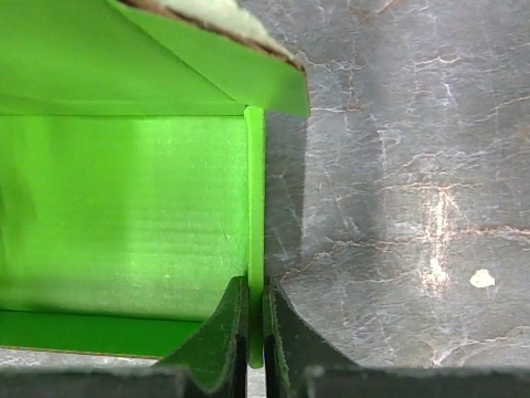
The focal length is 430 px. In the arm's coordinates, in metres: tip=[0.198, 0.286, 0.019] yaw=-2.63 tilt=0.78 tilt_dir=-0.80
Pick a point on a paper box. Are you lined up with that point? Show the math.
Paper box: at (88, 115)
Where the gripper would land, going straight down: (255, 290)
Error right in the picture ~ -0.060 m
Error up in the picture ~ 0.061 m
Picture right, in the arm's axes = (cos(yaw), sin(yaw)) = (cos(-2.63), sin(-2.63)) = (-0.872, -0.490)
Picture up, in the arm's axes = (-sin(yaw), cos(yaw)) = (0.490, -0.872)
Move = error right * picture right + error up * picture up = -0.060 * (-0.872, -0.490) + 0.061 * (0.490, -0.872) = (0.082, -0.024) m
Goal = tip + move = (0.198, 0.286) + (0.082, -0.024) = (0.280, 0.262) m
Distance to move = sqrt(0.082**2 + (-0.024)**2) = 0.085 m
Lined up (within 0.02 m)? 0.085 >= 0.02, so no
